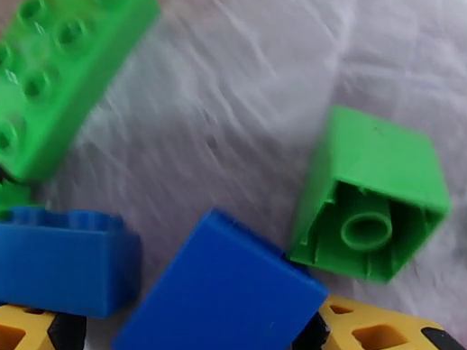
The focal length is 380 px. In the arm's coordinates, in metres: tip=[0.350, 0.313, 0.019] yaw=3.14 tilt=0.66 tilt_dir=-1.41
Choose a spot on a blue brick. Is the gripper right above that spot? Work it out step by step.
Blue brick: at (220, 301)
Spot straight below the gripper: (193, 311)
Gap right in the picture ≈ 0.008 m
Gap up in the picture ≈ 0.009 m
Picture right, in the arm's axes = (cos(yaw), sin(yaw)) = (cos(3.14), sin(3.14)) = (-1.000, 0.002)
Picture up, in the arm's axes = (-sin(yaw), cos(yaw)) = (-0.002, -1.000)
Move = gap right × picture right + gap up × picture up = 0.008 × (-1.000, 0.002) + 0.009 × (-0.002, -1.000) = (-0.008, -0.009) m
Goal = tip + move = (0.350, 0.313) + (-0.008, -0.009) = (0.342, 0.304) m
Distance to move = √((-0.008)² + (-0.009)²) = 0.012 m
Lined up (within 0.02 m)? 0.012 < 0.02, so yes
